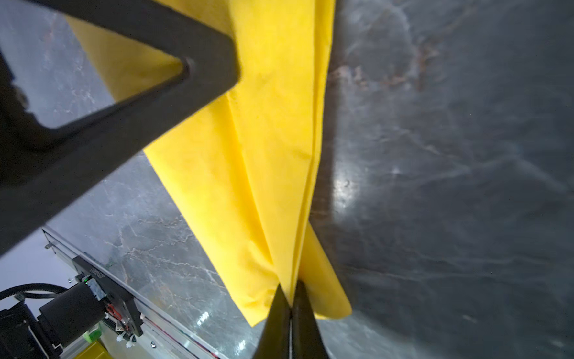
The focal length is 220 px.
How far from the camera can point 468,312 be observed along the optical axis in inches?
2.74

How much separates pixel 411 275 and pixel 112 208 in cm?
24.8

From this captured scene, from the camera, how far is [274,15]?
0.063m

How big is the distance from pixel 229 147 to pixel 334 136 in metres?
0.043

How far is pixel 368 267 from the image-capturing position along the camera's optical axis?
0.083m

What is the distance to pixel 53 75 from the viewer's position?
0.571 ft

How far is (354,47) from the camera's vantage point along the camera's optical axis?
0.059 meters

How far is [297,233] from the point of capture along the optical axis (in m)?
0.082

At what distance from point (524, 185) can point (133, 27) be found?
0.335 ft

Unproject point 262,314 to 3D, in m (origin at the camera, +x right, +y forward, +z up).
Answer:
(-0.008, 0.075, -0.042)

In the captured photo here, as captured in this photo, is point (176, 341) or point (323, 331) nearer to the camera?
point (323, 331)

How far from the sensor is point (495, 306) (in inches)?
2.55

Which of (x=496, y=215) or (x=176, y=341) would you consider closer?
(x=496, y=215)

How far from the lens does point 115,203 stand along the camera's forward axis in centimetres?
20.2

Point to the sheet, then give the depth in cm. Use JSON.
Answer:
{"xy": [271, 158], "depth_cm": 7.9}

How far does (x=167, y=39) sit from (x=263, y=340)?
0.084m

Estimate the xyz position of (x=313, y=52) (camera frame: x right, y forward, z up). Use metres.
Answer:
(0.008, 0.062, 0.034)

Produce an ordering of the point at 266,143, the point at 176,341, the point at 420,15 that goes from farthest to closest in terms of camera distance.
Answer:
the point at 176,341 > the point at 266,143 > the point at 420,15
